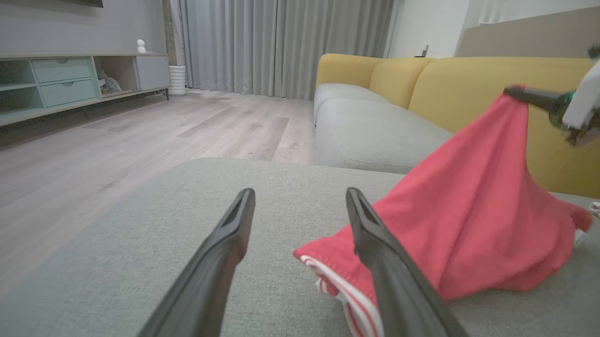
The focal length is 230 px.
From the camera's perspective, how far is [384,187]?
15.39 inches

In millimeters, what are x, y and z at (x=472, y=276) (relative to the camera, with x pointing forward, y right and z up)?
(196, 153, -87)

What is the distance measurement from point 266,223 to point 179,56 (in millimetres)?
3962

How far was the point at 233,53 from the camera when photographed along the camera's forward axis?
3.352 meters

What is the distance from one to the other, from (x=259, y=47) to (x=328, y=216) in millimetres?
3645

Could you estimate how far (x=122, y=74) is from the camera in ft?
6.832

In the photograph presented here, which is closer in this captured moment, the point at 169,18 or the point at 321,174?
the point at 321,174

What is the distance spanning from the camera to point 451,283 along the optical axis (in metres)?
0.195

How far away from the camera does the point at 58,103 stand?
1.418 m

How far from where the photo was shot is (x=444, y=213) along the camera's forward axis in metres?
0.212

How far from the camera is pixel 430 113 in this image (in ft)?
4.131

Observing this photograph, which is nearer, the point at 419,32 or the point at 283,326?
the point at 283,326

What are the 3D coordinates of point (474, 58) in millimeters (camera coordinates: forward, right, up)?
(1042, 825, 567)

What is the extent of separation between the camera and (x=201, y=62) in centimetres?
341.2

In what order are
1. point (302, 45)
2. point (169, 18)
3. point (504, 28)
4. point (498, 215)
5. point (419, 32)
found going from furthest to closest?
point (302, 45) → point (169, 18) → point (419, 32) → point (504, 28) → point (498, 215)

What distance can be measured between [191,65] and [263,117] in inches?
79.66

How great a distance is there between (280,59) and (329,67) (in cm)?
107.6

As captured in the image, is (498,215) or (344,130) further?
(344,130)

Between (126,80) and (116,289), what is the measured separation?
2627mm

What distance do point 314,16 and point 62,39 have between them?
109.01 inches

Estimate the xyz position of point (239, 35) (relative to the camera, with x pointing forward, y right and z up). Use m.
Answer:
(3.247, -0.864, 2.068)

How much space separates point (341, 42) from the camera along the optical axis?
127.50 inches

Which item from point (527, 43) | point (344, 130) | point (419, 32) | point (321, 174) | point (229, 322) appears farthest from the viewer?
point (419, 32)
